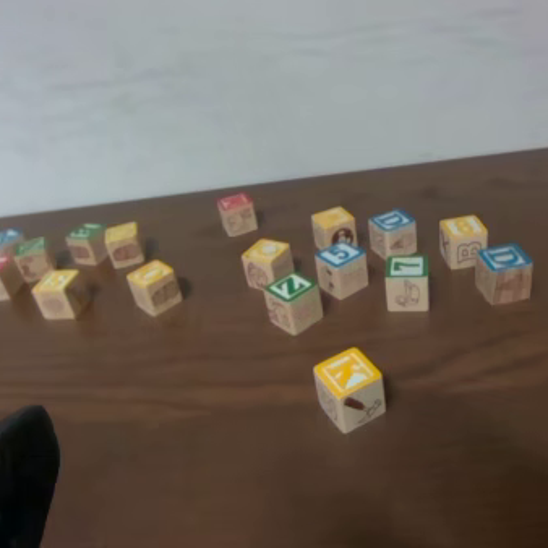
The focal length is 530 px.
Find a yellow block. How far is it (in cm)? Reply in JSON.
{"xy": [344, 372], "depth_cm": 30.6}
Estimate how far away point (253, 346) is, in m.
0.385
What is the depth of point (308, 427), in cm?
31.4
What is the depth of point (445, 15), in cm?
53.9
